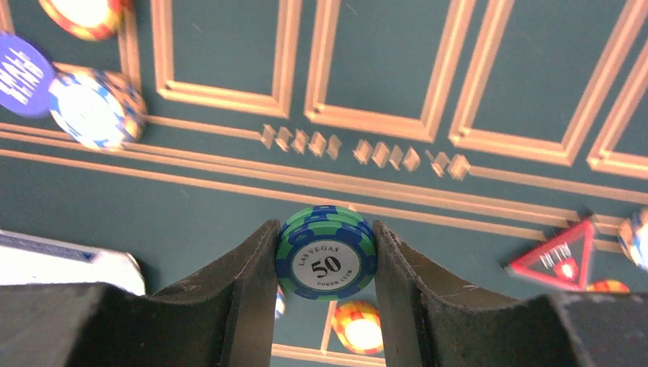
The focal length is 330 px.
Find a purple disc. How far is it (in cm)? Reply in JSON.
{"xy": [25, 66], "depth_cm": 19.5}
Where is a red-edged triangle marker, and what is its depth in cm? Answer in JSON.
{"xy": [554, 265], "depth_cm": 23.6}
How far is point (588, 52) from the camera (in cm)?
18.4
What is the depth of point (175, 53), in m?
0.19
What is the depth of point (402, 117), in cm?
20.3
